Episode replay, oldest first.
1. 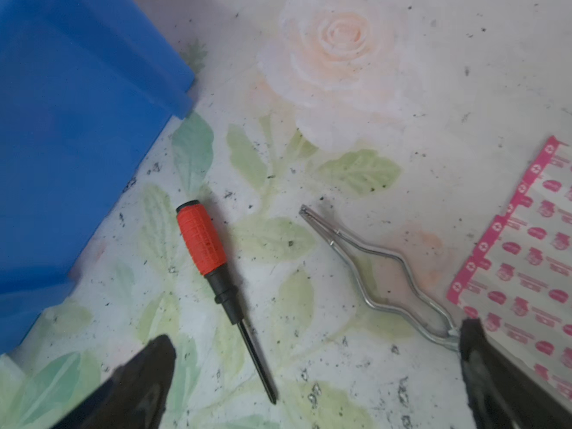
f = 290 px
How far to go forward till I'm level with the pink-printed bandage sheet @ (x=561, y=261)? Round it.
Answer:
Approx. 7cm.
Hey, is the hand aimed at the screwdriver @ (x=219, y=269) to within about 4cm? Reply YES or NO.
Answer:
NO.
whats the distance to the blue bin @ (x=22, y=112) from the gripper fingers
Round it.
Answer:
Approx. 14cm.
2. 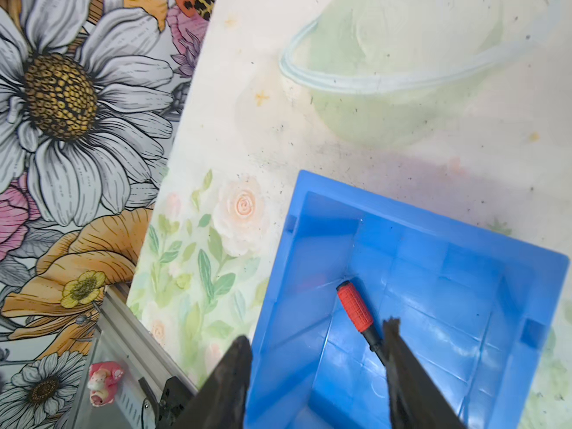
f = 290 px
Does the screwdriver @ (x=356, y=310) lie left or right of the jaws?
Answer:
Right.
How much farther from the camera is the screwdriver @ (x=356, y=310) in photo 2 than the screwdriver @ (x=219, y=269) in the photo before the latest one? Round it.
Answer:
9cm.
